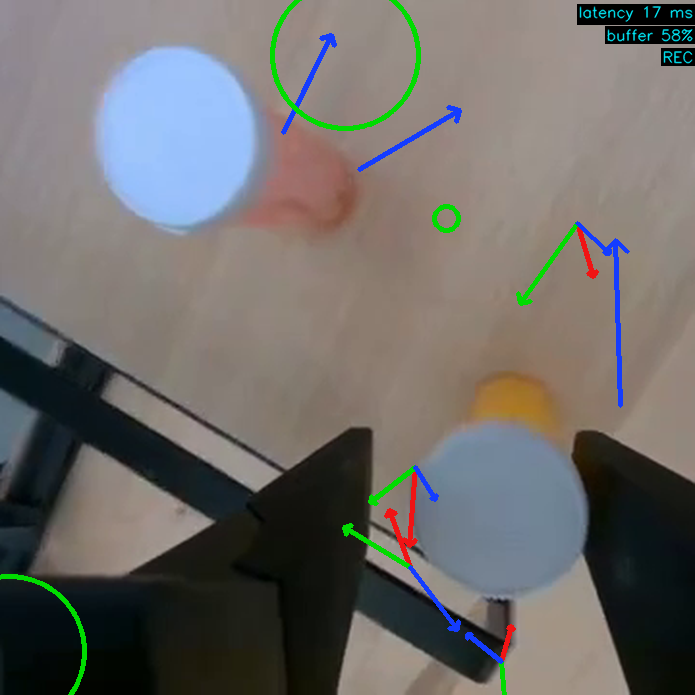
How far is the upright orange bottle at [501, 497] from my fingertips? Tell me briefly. 2.8 cm from the fingertips.
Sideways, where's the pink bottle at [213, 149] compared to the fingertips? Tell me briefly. Roughly 4.0 cm left.
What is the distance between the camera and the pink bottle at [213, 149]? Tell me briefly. Roughly 9.1 cm from the viewpoint.
